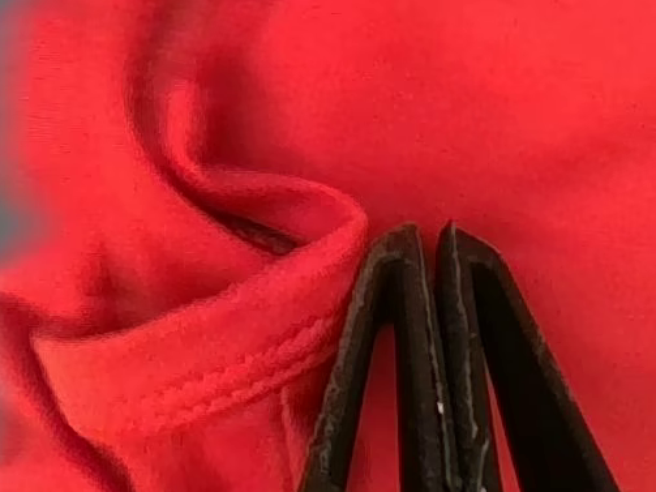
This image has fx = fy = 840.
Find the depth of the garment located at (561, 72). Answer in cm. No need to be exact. Approximately 15 centimeters.
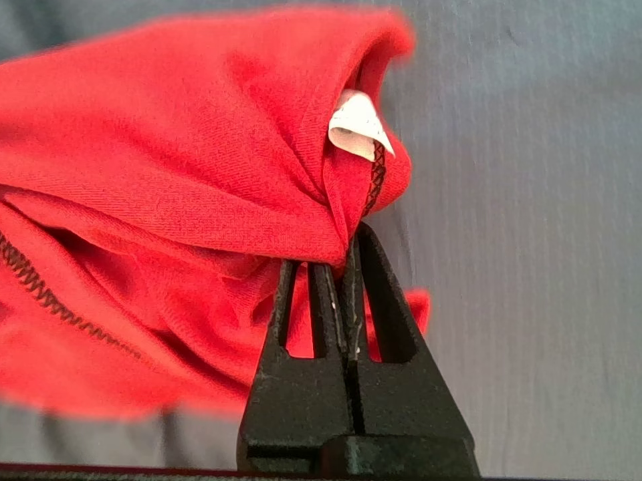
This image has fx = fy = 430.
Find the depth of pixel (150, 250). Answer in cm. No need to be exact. Approximately 15 centimeters.
